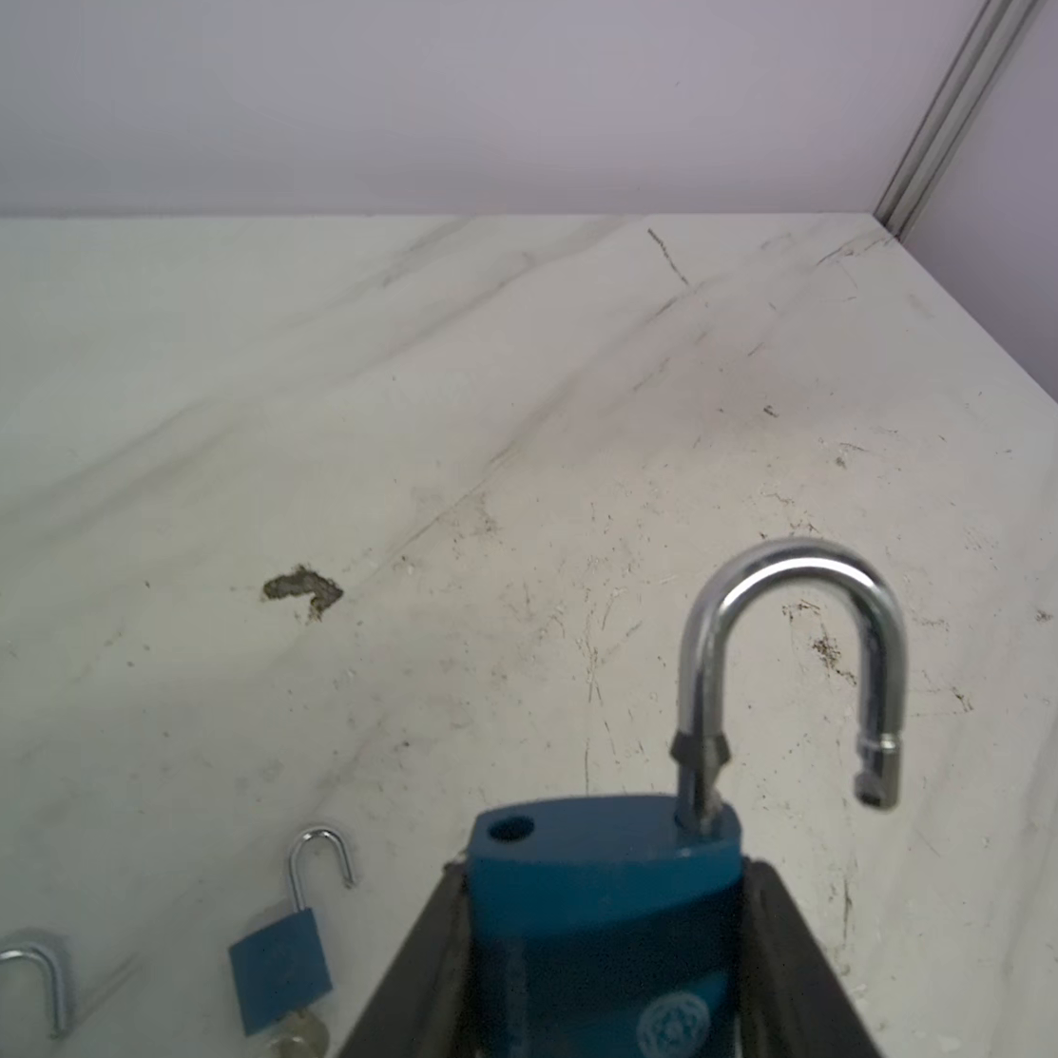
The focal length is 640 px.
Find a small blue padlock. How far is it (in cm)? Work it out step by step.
Pixel: (277, 961)
Edge pixels: (233, 944), (325, 960)
Size in the image = √((325 - 233)² + (960 - 944)²) = 93 px
Physical size ≈ 2.9 cm
Distance = focal length × physical size / size in the image = 640 × 2.9 / 93 = 20.0 cm
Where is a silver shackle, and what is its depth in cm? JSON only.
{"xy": [783, 561], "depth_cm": 9.6}
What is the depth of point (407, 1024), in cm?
6.6
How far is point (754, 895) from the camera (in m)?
0.09
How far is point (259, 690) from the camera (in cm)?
25.4
